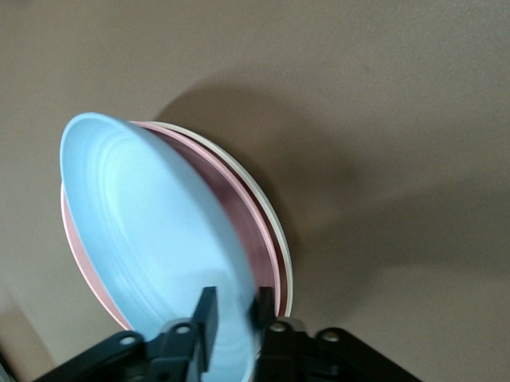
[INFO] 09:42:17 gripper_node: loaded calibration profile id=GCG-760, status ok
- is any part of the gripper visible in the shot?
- Yes, at the bottom edge.
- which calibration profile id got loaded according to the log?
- The log shows calibration profile GCG-760 was loaded.
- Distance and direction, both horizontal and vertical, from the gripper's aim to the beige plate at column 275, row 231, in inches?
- right: 0.9in and up: 1.4in
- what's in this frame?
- A black gripper at a few nested round dishes in pastel colours, on a plain tan-grey surface with shadows to the right.
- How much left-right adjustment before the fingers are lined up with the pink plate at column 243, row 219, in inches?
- right: 0.1in
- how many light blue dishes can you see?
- Just one.
